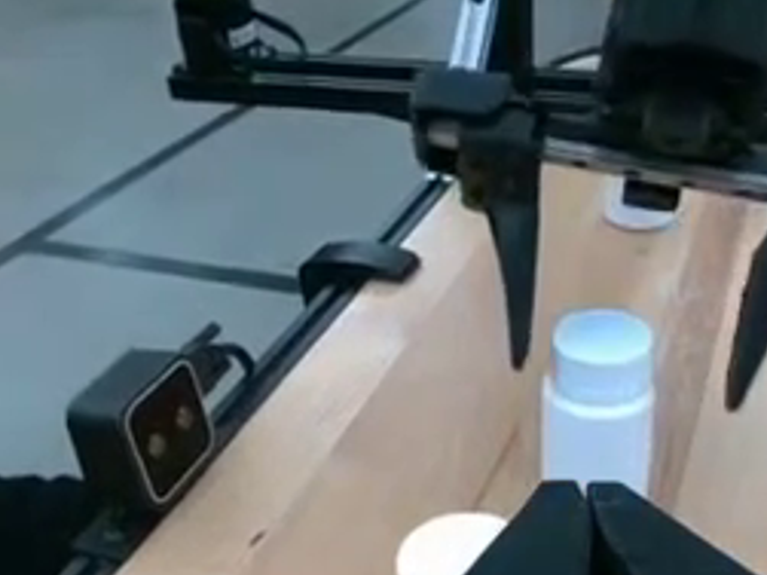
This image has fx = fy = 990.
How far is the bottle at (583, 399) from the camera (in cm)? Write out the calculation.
True span ≈ 3.6 cm
Opposite edges: (544, 397), (651, 403)
Span in the image = √((651 − 544)² + (403 − 397)²) = 107 px
Distance from the camera = focal length × true span ÷ span in the image = 990 × 3.6 ÷ 107 = 33.3 cm
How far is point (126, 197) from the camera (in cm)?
261.3
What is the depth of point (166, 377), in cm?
36.1
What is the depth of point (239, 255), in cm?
229.9
